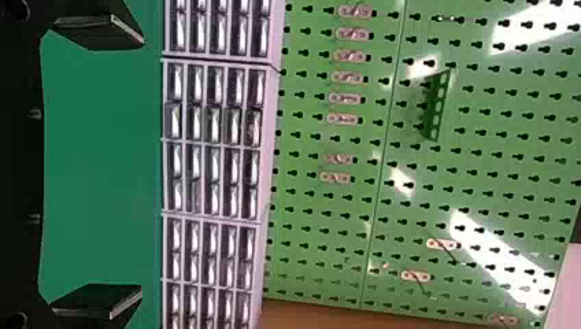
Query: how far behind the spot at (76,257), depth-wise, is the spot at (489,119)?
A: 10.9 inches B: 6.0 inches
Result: A
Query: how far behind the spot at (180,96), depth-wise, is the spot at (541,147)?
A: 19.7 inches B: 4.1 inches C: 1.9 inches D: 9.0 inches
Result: B
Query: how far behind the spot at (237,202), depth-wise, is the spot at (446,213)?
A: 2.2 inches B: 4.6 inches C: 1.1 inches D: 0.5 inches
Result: B
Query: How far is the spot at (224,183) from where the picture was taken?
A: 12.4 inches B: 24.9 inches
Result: B
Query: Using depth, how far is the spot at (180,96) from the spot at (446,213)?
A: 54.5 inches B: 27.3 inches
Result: B
